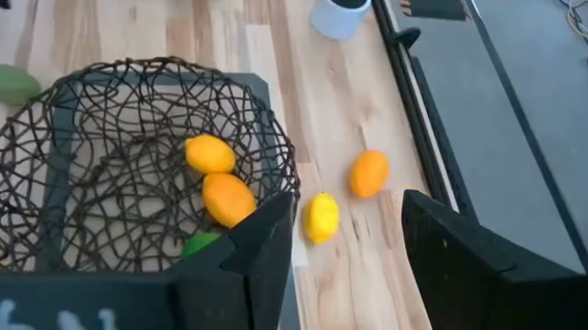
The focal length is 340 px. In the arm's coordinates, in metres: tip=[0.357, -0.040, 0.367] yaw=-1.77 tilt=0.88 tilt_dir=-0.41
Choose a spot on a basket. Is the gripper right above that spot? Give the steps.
Basket: at (90, 204)
Going straight down, the gripper lands at: (248, 297)
Error right in the picture ≈ -0.208 m
Error up in the picture ≈ 0.100 m
Picture right, in the arm's axes = (cos(yaw), sin(yaw)) = (cos(-1.77), sin(-1.77)) = (-0.198, -0.980)
Picture up, in the arm's axes = (-sin(yaw), cos(yaw)) = (0.980, -0.198)
Move = error right · picture right + error up · picture up = -0.208 · (-0.198, -0.980) + 0.100 · (0.980, -0.198) = (0.139, 0.184) m
Target = tip + move = (0.357, -0.040) + (0.139, 0.184) = (0.496, 0.144) m
Distance to move = √(0.139² + 0.184²) = 0.231 m
Lined up (within 0.02 m)? 0.231 ≥ 0.02, so no
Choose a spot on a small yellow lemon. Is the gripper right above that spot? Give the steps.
Small yellow lemon: at (322, 210)
Going straight down, the gripper lands at: (248, 297)
Error right in the picture ≈ 0.085 m
Error up in the picture ≈ 0.110 m
Picture right, in the arm's axes = (cos(yaw), sin(yaw)) = (cos(-1.77), sin(-1.77)) = (-0.198, -0.980)
Picture up, in the arm's axes = (-sin(yaw), cos(yaw)) = (0.980, -0.198)
Move = error right · picture right + error up · picture up = 0.085 · (-0.198, -0.980) + 0.110 · (0.980, -0.198) = (0.091, -0.105) m
Target = tip + move = (0.357, -0.040) + (0.091, -0.105) = (0.448, -0.145) m
Distance to move = √(0.091² + (-0.105)²) = 0.139 m
Lined up (within 0.02 m)? 0.139 ≥ 0.02, so no
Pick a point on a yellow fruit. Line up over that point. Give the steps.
Yellow fruit: at (230, 199)
Going straight down, the gripper lands at: (248, 297)
Error right in the picture ≈ -0.038 m
Error up in the picture ≈ 0.104 m
Picture right, in the arm's axes = (cos(yaw), sin(yaw)) = (cos(-1.77), sin(-1.77)) = (-0.198, -0.980)
Picture up, in the arm's axes = (-sin(yaw), cos(yaw)) = (0.980, -0.198)
Move = error right · picture right + error up · picture up = -0.038 · (-0.198, -0.980) + 0.104 · (0.980, -0.198) = (0.109, 0.017) m
Target = tip + move = (0.357, -0.040) + (0.109, 0.017) = (0.466, -0.023) m
Distance to move = √(0.109² + 0.017²) = 0.110 m
Lined up to begin with (within 0.02 m)? 0.110 ≥ 0.02, so no
